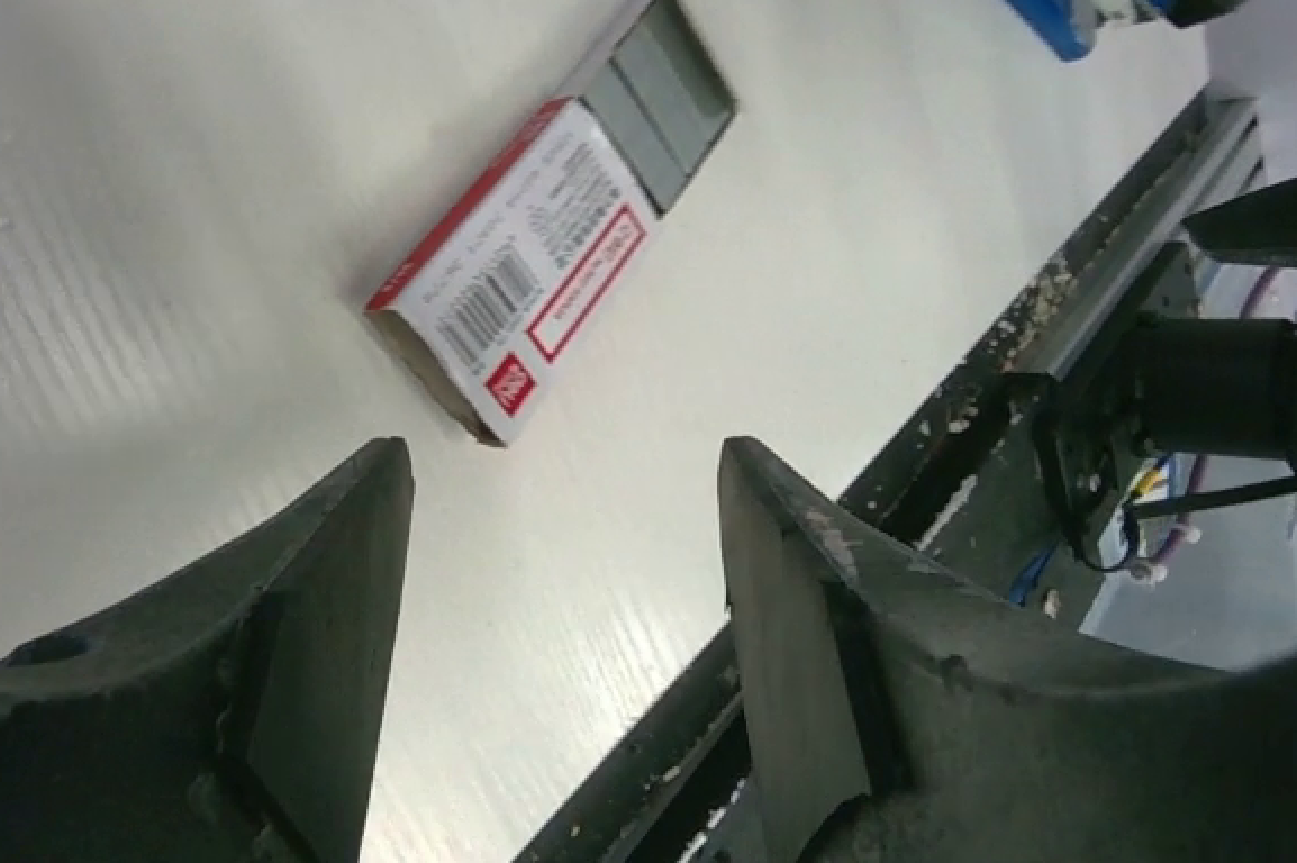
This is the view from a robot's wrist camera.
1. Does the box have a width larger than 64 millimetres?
No.
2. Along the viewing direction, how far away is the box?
~196 millimetres.
